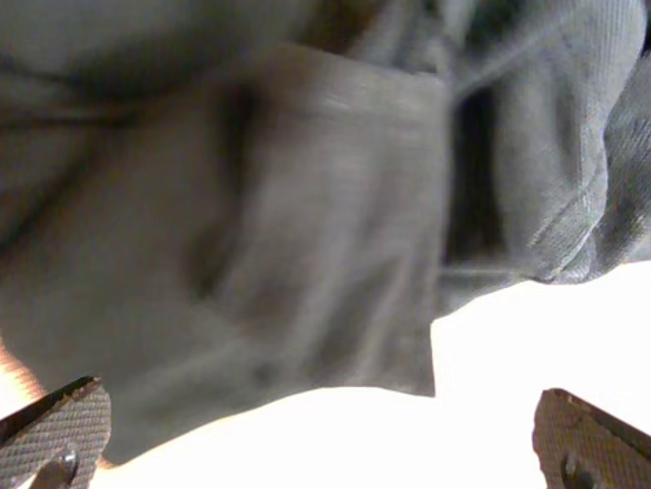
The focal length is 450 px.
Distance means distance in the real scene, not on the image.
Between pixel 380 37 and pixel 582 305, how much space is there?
0.187 meters

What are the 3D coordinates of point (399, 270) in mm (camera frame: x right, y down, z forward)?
(32, 11, 194)

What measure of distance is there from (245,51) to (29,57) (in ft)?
0.214

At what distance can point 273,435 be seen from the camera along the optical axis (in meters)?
0.248

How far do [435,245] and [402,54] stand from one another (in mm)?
81

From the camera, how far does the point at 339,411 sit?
0.815 ft

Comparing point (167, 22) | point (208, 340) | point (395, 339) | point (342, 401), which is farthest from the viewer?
point (342, 401)

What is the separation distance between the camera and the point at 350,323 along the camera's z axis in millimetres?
205

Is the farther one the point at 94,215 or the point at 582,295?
the point at 582,295

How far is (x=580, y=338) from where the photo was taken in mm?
257

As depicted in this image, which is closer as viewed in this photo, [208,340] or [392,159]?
[392,159]

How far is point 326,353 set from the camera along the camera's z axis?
0.699 feet

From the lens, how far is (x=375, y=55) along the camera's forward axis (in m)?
0.145

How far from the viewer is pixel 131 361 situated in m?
0.186

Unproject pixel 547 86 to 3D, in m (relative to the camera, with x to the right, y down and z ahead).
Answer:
(0.079, -0.056, 0.158)

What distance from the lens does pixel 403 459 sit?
284 millimetres

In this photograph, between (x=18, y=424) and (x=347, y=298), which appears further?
(x=347, y=298)

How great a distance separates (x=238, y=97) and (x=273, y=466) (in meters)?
0.214

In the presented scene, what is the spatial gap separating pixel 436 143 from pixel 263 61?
69 mm

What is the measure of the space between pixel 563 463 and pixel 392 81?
0.119 m

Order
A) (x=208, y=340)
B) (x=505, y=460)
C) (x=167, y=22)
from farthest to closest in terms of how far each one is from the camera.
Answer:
(x=505, y=460), (x=208, y=340), (x=167, y=22)

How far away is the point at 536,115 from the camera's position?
16.3 centimetres

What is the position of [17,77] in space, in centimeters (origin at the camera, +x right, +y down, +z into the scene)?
(-9.6, -5.2, 13.7)
